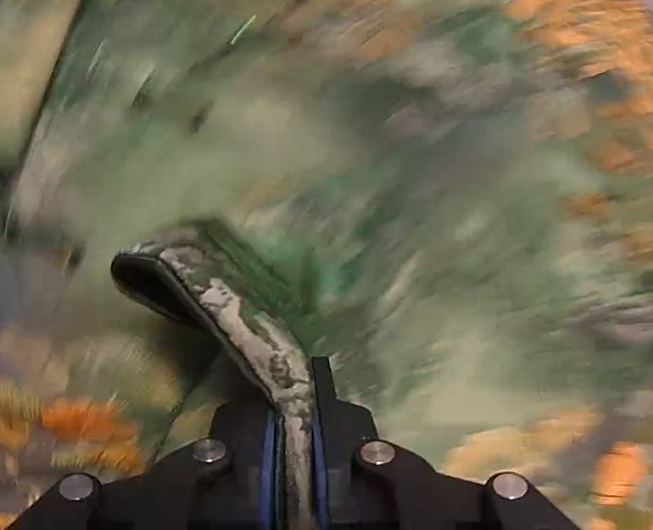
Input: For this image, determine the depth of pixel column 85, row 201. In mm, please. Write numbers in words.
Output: one hundred fifty-five millimetres
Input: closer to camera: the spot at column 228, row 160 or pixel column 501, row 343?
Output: pixel column 501, row 343
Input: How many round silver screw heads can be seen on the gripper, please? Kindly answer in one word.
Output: Four
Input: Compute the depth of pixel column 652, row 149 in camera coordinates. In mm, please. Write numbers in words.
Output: two hundred millimetres
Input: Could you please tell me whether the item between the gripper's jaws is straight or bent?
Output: It is bent over towards the left.
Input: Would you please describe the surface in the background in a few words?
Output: A blurry green and orange patterned surface
